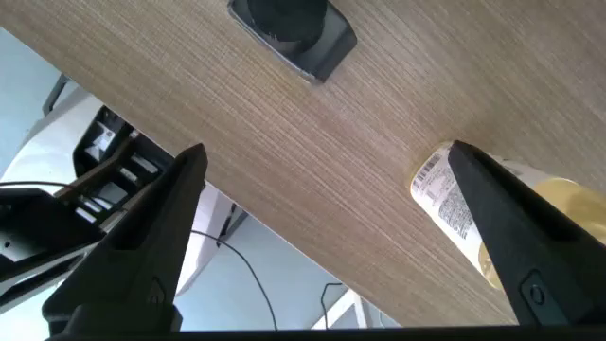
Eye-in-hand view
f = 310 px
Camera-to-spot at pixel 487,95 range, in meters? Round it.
Somewhere near 0.25 m.
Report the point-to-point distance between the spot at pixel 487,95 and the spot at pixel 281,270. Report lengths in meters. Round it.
Approximately 1.13 m.
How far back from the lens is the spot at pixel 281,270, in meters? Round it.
Roughly 1.25 m.
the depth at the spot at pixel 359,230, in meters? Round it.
About 0.28 m from the camera.
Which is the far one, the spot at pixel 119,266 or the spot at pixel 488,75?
the spot at pixel 488,75
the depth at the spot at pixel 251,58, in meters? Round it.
Somewhere near 0.25 m.
